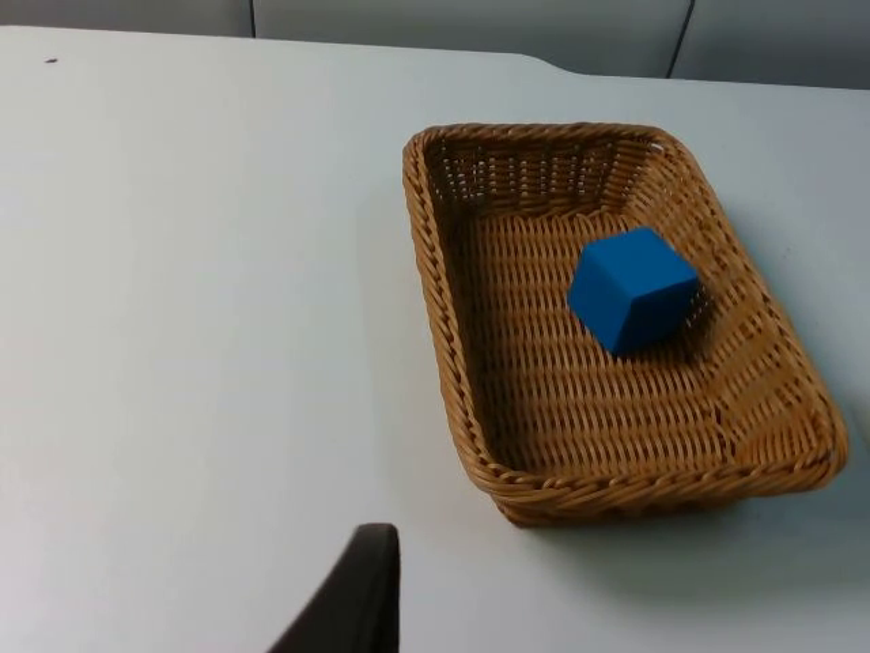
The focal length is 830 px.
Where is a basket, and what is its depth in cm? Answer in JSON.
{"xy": [575, 434], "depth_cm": 48.0}
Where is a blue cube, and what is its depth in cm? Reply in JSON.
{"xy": [632, 291], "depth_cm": 48.3}
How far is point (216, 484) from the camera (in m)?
0.449
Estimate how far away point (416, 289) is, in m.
0.561
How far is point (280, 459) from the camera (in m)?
0.463
